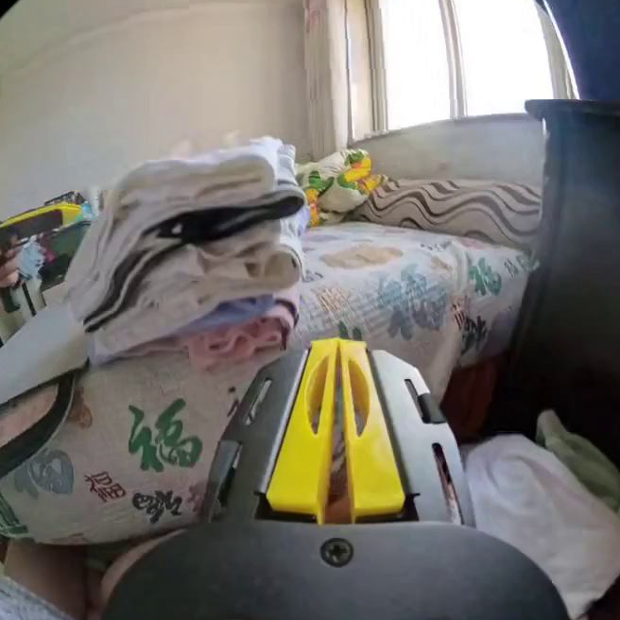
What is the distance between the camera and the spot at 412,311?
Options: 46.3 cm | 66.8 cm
66.8 cm
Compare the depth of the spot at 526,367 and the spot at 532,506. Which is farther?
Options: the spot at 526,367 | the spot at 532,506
the spot at 526,367
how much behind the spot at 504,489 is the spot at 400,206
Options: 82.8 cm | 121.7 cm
121.7 cm
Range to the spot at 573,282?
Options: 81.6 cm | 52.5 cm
52.5 cm
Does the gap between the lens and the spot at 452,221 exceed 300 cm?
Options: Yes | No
No
